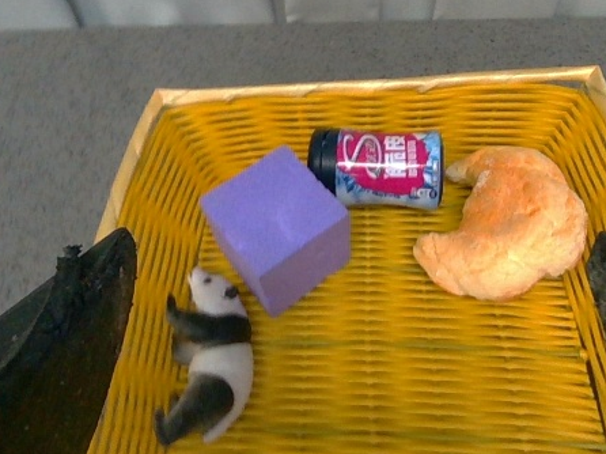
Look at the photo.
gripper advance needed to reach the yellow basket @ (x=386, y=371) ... 4.3 in
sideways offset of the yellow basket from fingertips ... Right: 1.3 in
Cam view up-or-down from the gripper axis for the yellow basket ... Down
